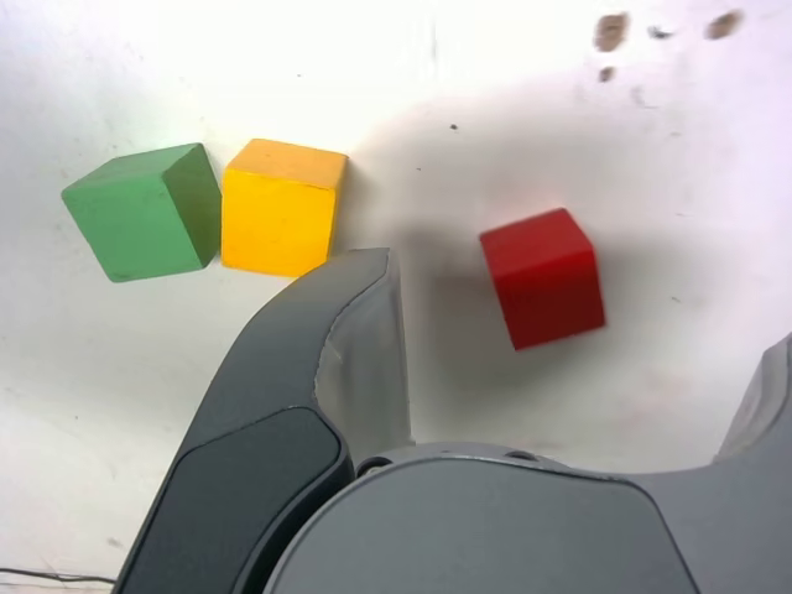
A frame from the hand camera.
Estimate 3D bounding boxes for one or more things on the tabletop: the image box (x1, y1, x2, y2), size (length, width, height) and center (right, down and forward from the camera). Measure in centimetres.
- yellow cube: [222, 140, 346, 277], [4.0, 3.9, 4.0], [-4.2, -3.7, 19.2] cm
- red cube: [480, 209, 605, 350], [4.0, 3.9, 4.0], [6.2, -1.0, 20.8] cm

